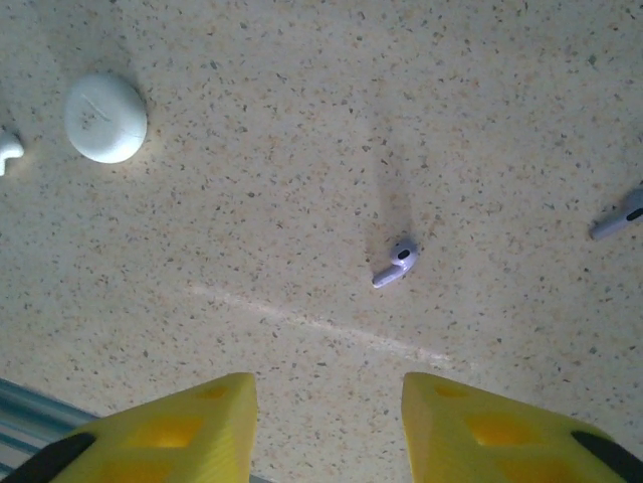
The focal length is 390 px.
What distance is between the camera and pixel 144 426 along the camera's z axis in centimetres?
6.9

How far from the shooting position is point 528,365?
0.214 metres

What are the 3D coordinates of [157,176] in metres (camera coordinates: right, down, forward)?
(-0.101, -0.042, 0.240)

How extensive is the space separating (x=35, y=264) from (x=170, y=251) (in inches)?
4.32

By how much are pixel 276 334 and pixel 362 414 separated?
0.072 metres

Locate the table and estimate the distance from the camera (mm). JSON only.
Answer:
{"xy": [302, 121], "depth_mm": 214}

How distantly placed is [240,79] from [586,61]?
0.563 feet

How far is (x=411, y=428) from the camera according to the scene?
0.280 ft

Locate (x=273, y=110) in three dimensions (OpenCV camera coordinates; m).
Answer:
(-0.027, -0.074, 0.216)

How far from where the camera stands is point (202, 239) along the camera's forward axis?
24.2 centimetres

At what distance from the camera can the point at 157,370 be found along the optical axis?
27.0 centimetres

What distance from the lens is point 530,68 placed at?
0.185 m

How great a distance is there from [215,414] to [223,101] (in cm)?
19.2

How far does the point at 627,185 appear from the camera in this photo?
7.35 inches

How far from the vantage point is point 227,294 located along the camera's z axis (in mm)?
246

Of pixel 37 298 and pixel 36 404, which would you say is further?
pixel 36 404

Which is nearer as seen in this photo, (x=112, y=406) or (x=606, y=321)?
(x=606, y=321)

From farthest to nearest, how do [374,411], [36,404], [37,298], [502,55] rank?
[36,404], [37,298], [374,411], [502,55]
